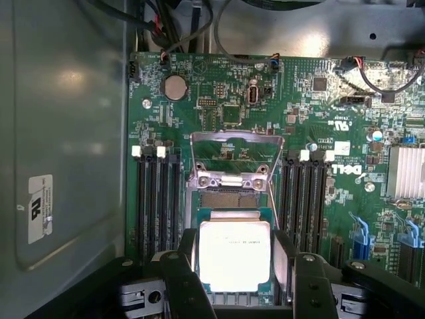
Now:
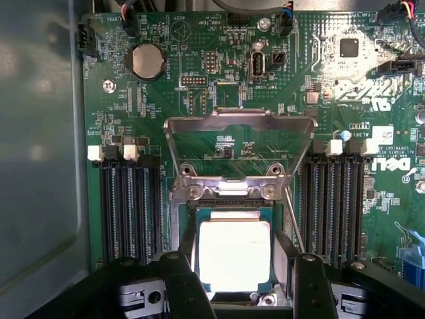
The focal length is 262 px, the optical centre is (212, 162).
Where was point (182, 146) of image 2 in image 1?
[197, 149]
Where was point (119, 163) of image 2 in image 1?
[153, 159]
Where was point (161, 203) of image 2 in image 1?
[179, 189]
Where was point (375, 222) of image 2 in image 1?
[334, 212]
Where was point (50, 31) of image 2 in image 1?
[112, 65]
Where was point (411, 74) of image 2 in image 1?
[364, 105]
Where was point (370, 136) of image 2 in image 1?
[332, 148]
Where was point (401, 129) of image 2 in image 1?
[355, 144]
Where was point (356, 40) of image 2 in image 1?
[325, 79]
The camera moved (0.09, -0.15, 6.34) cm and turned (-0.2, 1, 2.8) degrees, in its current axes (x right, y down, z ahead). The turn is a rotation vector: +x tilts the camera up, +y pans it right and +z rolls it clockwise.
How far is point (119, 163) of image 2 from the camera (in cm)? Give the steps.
Same point in image 1: (153, 159)
Lens distortion: small
Corrected for the turn = (153, 159) rotated by (0.2, -1, -2.8) degrees = (148, 161)
Parallax in x = 148 − 119 = 29 px
Pixels from centre = 148 − 212 = -64 px
Depth = (focal length × move right − pixels from centre × move ahead) / parallax = (262 × 0.09 − (-64) × 6.34) / 29 = (23.58 − (-405.76)) / 29 = 429.34 / 29 = 14.8 cm
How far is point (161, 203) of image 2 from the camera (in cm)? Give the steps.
Same point in image 1: (179, 189)
Lens distortion: small
Corrected for the turn = (179, 189) rotated by (0.2, -1, -2.8) degrees = (176, 190)
Parallax in x = 176 − 161 = 15 px
Pixels from centre = 176 − 212 = -36 px
Depth = (focal length × move right − pixels from centre × move ahead) / parallax = (262 × 0.09 − (-36) × 6.34) / 15 = (23.58 − (-228.24)) / 15 = 251.82 / 15 = 16.8 cm
